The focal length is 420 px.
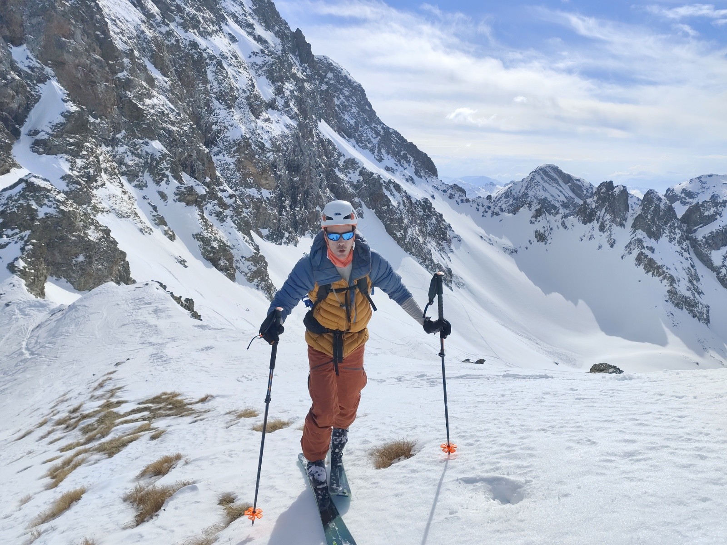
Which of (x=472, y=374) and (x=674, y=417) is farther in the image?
(x=472, y=374)

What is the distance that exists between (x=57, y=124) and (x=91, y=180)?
769cm

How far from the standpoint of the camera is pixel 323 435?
5238 millimetres

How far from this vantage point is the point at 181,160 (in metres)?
63.3

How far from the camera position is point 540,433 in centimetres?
595

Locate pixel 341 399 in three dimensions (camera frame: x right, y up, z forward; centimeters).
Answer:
(-29, -167, 549)

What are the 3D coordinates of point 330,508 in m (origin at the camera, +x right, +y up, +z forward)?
(-0.38, -2.66, 4.71)

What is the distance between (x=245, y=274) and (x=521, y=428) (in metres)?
56.5

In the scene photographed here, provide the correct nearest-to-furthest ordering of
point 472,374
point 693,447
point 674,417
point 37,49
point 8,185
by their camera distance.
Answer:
point 693,447 < point 674,417 < point 472,374 < point 8,185 < point 37,49

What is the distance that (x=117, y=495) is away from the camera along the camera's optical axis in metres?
6.34

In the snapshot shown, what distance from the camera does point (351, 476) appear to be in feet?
18.9

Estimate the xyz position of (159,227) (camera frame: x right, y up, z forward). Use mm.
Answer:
(-25098, 5556, 51500)

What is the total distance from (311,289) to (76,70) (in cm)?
6326

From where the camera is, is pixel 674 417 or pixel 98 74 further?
pixel 98 74

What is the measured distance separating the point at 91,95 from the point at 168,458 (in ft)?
199

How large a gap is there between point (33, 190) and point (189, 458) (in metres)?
32.8

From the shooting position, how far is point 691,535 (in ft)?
10.7

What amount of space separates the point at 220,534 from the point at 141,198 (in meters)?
56.9

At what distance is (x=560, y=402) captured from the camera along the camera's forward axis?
25.3 ft

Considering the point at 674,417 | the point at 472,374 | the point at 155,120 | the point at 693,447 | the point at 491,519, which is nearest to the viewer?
the point at 491,519

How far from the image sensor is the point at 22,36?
5028 centimetres

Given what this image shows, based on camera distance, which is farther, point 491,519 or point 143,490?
point 143,490

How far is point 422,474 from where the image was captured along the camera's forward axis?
5199mm
